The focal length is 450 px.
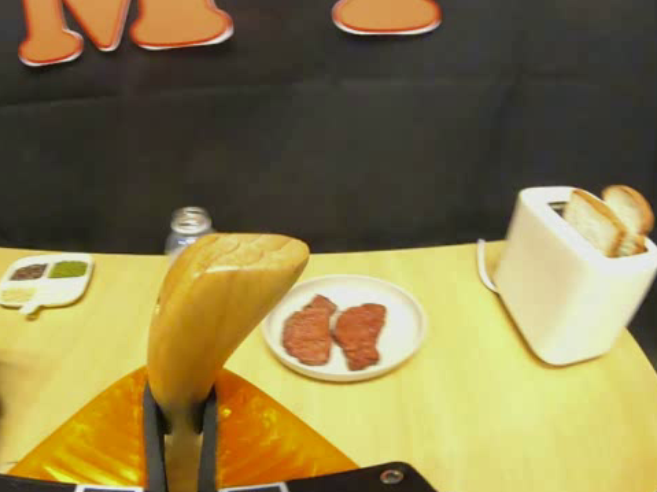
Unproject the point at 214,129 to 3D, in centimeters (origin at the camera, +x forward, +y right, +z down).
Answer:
(66.0, -17.6, -20.9)

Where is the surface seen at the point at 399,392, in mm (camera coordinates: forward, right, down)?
(468, 90, 183)

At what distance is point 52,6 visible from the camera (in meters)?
0.505

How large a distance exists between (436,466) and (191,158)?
0.619m

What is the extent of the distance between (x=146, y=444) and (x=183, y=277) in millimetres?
49

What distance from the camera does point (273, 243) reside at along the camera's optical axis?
3.94 inches

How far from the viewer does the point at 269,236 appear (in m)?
0.101

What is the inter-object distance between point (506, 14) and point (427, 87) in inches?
7.94

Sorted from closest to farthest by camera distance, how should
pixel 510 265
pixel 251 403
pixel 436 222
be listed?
pixel 251 403 < pixel 510 265 < pixel 436 222

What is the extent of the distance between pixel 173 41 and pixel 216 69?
83 millimetres

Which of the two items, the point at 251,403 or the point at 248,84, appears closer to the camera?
the point at 251,403

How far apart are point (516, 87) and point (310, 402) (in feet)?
1.978

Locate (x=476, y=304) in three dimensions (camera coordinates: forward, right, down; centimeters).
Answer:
(60.6, 21.6, 9.9)

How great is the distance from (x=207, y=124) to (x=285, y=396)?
473 mm

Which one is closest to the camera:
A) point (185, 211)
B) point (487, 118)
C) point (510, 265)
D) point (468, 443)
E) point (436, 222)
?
point (468, 443)

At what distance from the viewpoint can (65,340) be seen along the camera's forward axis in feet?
1.691

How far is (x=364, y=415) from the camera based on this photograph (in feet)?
1.442

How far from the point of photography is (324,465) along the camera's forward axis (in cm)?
9.4

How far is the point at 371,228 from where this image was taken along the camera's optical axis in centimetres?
78.0

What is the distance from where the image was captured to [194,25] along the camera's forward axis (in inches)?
21.86

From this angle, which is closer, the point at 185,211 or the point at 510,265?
the point at 185,211

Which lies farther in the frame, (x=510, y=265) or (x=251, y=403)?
(x=510, y=265)

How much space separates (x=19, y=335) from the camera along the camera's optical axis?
20.12 inches
